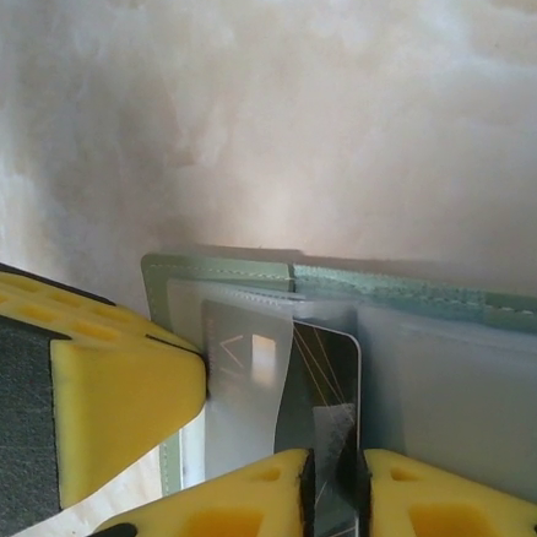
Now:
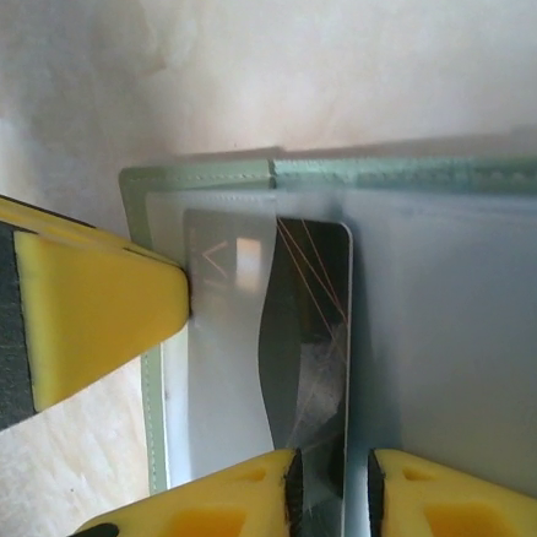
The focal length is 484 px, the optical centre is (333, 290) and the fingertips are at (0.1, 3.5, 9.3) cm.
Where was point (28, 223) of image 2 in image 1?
[61, 321]
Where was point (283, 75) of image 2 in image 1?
[310, 196]
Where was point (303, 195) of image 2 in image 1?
[319, 304]
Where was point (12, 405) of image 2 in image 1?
[39, 503]
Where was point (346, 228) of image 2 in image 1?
[355, 342]
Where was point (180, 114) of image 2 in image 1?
[206, 207]
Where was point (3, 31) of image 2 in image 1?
[30, 95]
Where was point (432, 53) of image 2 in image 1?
[452, 203]
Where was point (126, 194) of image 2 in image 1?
[148, 277]
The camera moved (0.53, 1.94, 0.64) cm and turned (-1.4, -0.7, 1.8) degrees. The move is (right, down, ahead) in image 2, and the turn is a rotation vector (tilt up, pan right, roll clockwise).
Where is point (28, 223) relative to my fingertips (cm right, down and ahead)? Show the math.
Match in image 1: (61, 321)
Lens distortion: small
Without the rotation = (61, 321) rotated by (1.4, 0.7, -1.8) degrees = (70, 317)
Shift in y = 317 - 223 = 94 px
Pixels from centre = 317 - 290 = 27 px
Depth = (focal length · move down - pixels from centre · move ahead) / shift = (484 · 1.94 - 27 · 0.64) / 94 = (938.96 - 17.28) / 94 = 921.68 / 94 = 9.8 cm
Right of the camera = (x - centre x) · depth / focal length = (28 - 333) · 9.8 / 484 = -6.2 cm
Down from the camera = (y - centre y) · depth / focal length = (223 - 290) · 9.8 / 484 = -1.4 cm
Offset = (right, down, depth) - fingertips = (-6.2, -1.4, 9.8) - (0.1, 3.5, 9.3) = (-6.3, -4.9, 0.5) cm
Is that point where the fingertips would close? no
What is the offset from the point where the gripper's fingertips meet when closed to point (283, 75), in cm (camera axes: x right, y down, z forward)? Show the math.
Match in image 1: (310, 196)
Lens distortion: small
Without the rotation = (310, 196) rotated by (1.4, 0.7, -1.8) degrees = (313, 184)
Shift in y = 184 - 75 = 109 px
Pixels from centre = 184 - 290 = -106 px
Depth = (focal length · move down - pixels from centre · move ahead) / shift = (484 · 1.94 - (-106) · 0.64) / 109 = (938.96 - (-67.84)) / 109 = 1006.8 / 109 = 9.2 cm
Right of the camera = (x - centre x) · depth / focal length = (283 - 333) · 9.2 / 484 = -1.0 cm
Down from the camera = (y - centre y) · depth / focal length = (75 - 290) · 9.2 / 484 = -4.1 cm
Offset = (right, down, depth) - fingertips = (-1.0, -4.1, 9.2) - (0.1, 3.5, 9.3) = (-1.1, -7.6, -0.1) cm
Is that point where the fingertips would close? no
